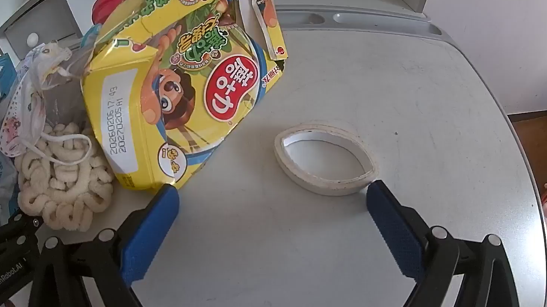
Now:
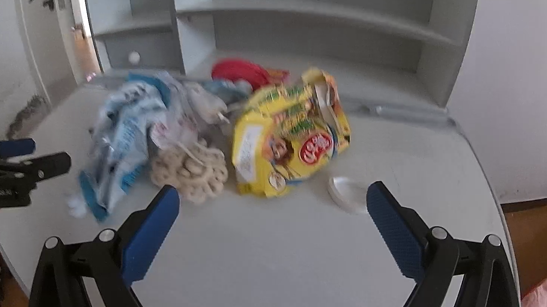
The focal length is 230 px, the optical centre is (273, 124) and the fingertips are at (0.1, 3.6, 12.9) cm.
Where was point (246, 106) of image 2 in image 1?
[99, 40]
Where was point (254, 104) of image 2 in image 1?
[116, 30]
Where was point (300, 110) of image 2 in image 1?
[207, 15]
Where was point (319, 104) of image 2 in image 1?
[240, 5]
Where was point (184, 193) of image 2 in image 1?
[61, 218]
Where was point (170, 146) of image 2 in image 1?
[21, 149]
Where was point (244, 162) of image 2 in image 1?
[114, 136]
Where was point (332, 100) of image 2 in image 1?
out of view
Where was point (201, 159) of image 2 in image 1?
[64, 156]
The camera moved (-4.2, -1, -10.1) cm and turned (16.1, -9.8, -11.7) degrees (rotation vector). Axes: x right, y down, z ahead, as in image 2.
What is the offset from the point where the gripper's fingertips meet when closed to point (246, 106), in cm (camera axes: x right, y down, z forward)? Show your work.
Match in image 1: (99, 40)
Lens distortion: too large to triangulate
Depth ≈ 20.6 cm
Right of the camera = (x - centre x) * depth / focal length = (246 - 273) * 20.6 / 230 = -2.4 cm
Down from the camera = (y - centre y) * depth / focal length = (106 - 124) * 20.6 / 230 = -1.6 cm
Offset = (right, down, depth) - fingertips = (-2.4, -1.6, 20.6) - (0.1, 3.6, 12.9) = (-2.5, -5.2, 7.7) cm
Between the fingers? no
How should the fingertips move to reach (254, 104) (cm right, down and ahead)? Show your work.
Match in image 1: (116, 30)
Lens distortion: too large to triangulate
Depth ≈ 21.0 cm
Right of the camera = (x - centre x) * depth / focal length = (254 - 273) * 21.0 / 230 = -1.7 cm
Down from the camera = (y - centre y) * depth / focal length = (104 - 124) * 21.0 / 230 = -1.8 cm
Offset = (right, down, depth) - fingertips = (-1.7, -1.8, 21.0) - (0.1, 3.6, 12.9) = (-1.8, -5.4, 8.1) cm
Between the fingers? no
